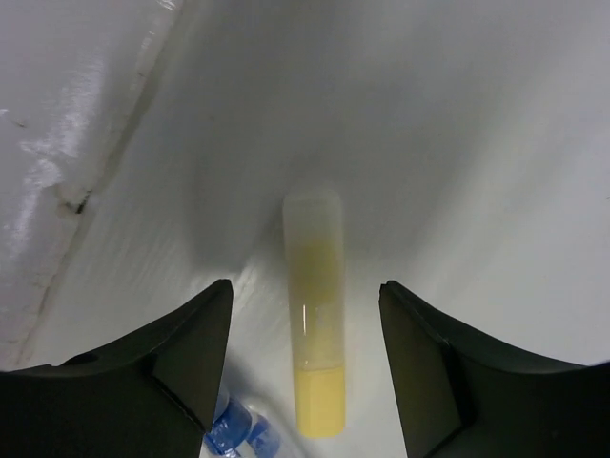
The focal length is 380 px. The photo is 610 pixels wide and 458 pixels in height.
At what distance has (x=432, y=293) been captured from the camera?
174 millimetres

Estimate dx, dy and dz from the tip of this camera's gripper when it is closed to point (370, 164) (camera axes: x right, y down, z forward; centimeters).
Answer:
(2.6, -4.9, 0.0)

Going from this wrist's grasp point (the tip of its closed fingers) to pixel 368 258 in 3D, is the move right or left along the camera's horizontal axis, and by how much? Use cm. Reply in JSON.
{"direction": "right", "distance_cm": 2.7}

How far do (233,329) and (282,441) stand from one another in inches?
2.93

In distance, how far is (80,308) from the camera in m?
0.158

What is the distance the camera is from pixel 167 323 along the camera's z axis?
9.8 cm

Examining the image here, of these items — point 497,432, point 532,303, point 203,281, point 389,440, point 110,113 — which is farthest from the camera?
point 389,440

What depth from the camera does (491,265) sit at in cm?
17.2

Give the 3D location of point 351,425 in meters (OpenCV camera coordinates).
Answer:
(0.021, 0.102, 0.199)

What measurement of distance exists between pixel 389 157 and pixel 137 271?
113 mm

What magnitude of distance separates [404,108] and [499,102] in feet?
0.126

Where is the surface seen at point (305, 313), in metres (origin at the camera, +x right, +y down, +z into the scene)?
(-0.003, 0.035, 0.167)

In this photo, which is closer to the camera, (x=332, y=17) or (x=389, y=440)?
(x=332, y=17)

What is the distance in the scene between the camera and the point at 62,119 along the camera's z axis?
130 millimetres

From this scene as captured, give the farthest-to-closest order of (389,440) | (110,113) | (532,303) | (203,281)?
(389,440), (532,303), (203,281), (110,113)

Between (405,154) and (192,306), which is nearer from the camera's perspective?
(192,306)

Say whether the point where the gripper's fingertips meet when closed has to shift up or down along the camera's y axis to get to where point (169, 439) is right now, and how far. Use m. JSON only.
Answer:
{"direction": "down", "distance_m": 0.024}

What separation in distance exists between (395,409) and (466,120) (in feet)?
0.486

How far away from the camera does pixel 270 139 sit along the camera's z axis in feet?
0.464

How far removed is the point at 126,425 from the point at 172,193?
0.319 ft

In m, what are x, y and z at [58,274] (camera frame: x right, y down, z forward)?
(-0.103, 0.017, 0.151)

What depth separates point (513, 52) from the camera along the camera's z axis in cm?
13.9

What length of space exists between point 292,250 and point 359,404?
9.5 cm

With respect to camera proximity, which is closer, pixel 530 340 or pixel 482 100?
pixel 482 100

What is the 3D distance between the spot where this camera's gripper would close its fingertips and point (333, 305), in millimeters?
25

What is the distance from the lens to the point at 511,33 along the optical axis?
137 mm

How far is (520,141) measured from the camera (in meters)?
0.152
